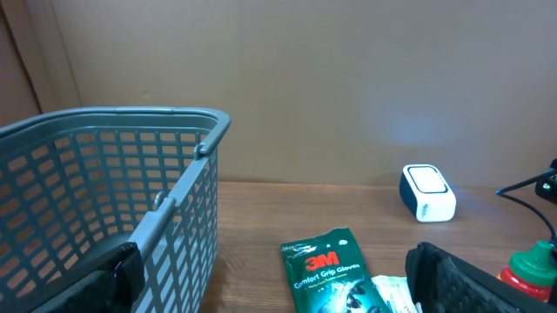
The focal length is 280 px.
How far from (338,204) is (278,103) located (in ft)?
0.949

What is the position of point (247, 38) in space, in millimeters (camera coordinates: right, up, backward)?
(-72, 269, -640)

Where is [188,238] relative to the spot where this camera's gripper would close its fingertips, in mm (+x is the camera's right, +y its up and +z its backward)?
(-96, -54, -207)

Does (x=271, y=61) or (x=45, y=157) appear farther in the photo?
(x=271, y=61)

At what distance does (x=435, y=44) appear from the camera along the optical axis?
2.019 feet

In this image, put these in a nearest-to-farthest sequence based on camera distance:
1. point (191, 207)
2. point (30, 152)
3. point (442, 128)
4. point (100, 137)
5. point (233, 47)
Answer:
point (191, 207), point (30, 152), point (100, 137), point (233, 47), point (442, 128)

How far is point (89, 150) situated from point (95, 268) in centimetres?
50.7

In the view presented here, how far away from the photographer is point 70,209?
0.480 meters

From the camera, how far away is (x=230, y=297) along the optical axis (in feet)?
1.509

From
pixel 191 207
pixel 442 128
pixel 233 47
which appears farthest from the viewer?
pixel 442 128

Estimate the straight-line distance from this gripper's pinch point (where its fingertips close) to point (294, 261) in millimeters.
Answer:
442

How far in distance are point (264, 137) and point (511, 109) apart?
1.963 ft

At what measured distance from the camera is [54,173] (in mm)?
441

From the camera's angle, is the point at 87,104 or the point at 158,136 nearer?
the point at 158,136

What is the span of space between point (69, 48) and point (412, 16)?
80.0 cm

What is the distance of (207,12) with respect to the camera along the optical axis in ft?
2.040

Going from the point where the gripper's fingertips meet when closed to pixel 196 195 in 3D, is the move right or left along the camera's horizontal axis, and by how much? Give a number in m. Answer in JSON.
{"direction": "left", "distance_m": 0.086}

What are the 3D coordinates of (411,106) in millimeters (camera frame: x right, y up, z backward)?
(318, 122, -678)

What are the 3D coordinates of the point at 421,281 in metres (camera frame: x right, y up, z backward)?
(0.046, -0.040, -0.091)

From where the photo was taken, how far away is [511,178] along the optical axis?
0.739 meters

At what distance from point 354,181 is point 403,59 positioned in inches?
12.95

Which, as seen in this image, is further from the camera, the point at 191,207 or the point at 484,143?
the point at 484,143

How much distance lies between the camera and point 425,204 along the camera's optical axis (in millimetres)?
612

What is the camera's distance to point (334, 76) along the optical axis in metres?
0.661

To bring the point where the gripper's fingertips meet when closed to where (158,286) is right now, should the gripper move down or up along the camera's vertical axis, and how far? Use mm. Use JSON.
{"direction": "down", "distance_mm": 82}

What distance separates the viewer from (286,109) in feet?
2.311

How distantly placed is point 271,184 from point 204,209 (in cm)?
43.1
